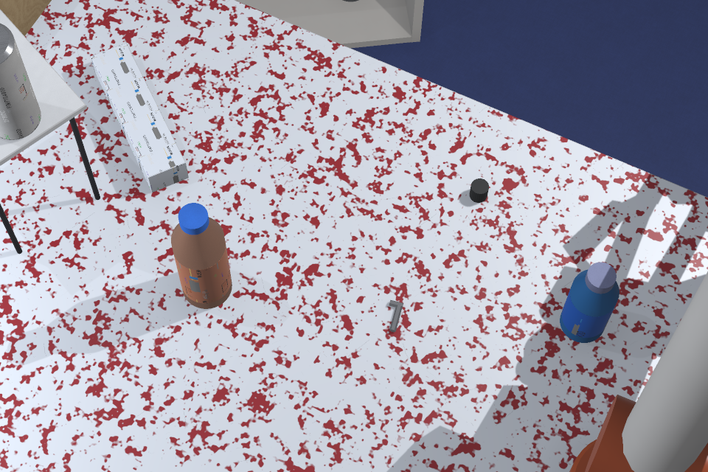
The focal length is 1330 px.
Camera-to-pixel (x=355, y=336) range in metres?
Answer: 1.46 m
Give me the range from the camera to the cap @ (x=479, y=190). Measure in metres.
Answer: 1.52 m
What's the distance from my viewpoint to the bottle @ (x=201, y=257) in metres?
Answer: 1.36 m
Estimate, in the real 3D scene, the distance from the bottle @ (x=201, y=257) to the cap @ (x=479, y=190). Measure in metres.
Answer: 0.35 m
